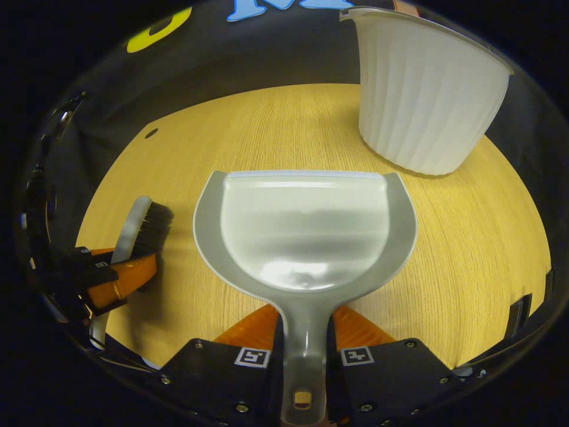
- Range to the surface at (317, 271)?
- I'd estimate 15.2 cm.
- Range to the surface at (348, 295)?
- I'd estimate 12.1 cm.
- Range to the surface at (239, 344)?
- I'd estimate 7.7 cm.
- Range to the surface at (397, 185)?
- I'd estimate 16.3 cm.
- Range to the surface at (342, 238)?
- I'd estimate 16.3 cm.
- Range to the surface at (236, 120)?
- I'd estimate 31.2 cm.
